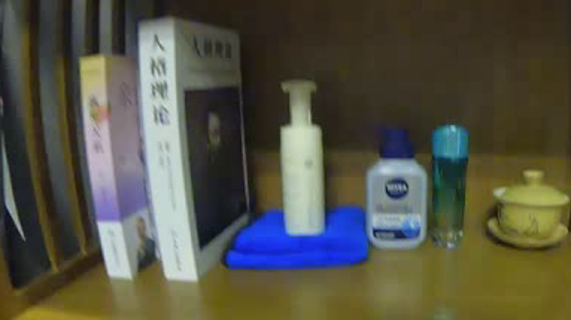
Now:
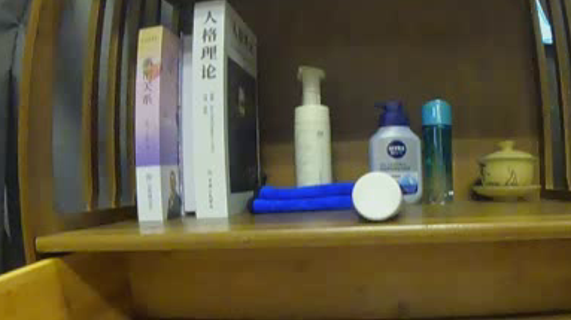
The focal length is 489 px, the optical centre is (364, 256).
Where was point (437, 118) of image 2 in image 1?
[450, 147]
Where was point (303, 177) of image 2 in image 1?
[290, 214]
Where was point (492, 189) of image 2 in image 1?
[509, 237]
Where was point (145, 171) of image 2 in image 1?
[106, 226]
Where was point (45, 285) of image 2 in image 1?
out of view
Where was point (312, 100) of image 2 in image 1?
[301, 120]
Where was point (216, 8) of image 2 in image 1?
[164, 30]
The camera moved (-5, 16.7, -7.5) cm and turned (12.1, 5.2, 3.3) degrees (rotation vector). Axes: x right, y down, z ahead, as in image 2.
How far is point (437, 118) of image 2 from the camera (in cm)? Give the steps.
In image 1: (450, 147)
Lens distortion: too large to triangulate
Depth ≈ 55.0 cm
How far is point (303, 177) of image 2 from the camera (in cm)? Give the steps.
In image 1: (290, 214)
Lens distortion: too large to triangulate
Depth ≈ 56.1 cm
